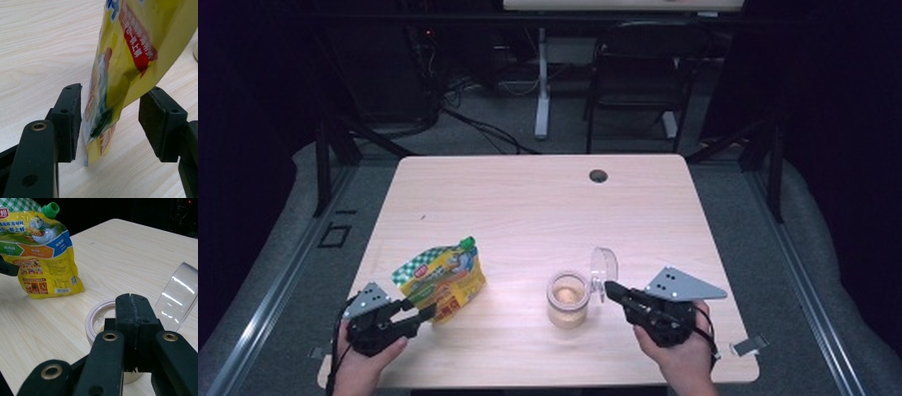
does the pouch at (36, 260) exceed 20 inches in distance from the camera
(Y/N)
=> N
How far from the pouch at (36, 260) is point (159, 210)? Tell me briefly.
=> ~63.1 inches
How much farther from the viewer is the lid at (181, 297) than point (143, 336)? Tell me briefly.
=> Around 1.7 inches, I think.
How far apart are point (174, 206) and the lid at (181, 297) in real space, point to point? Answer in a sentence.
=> I get 79.5 inches.
